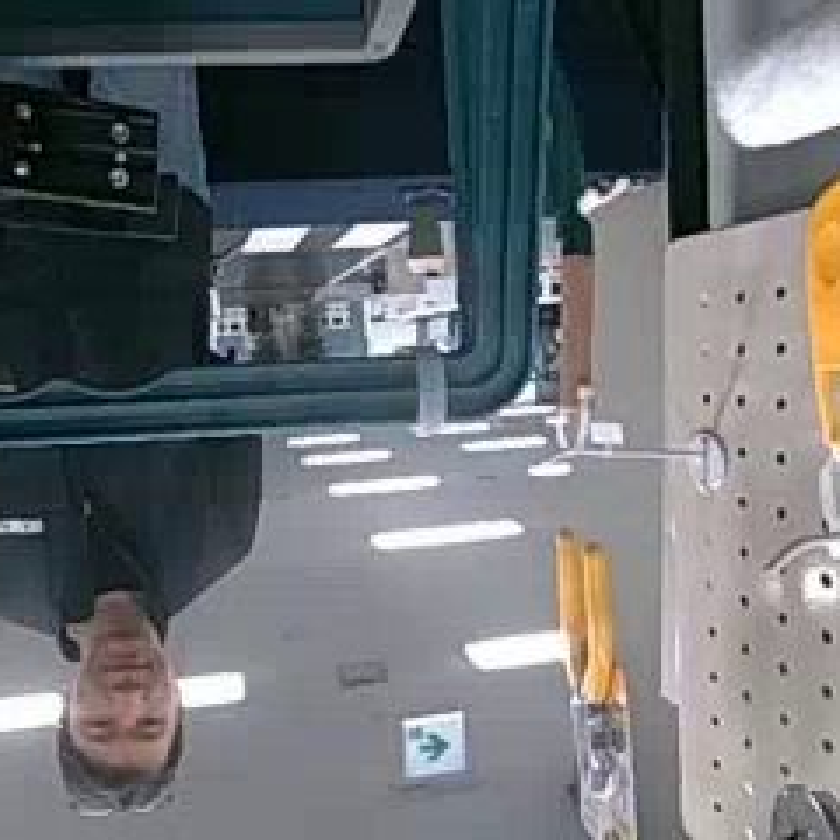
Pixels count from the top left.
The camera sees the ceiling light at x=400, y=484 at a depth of 184.3 inches.
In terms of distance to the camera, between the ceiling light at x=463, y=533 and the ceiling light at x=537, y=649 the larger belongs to the ceiling light at x=463, y=533.
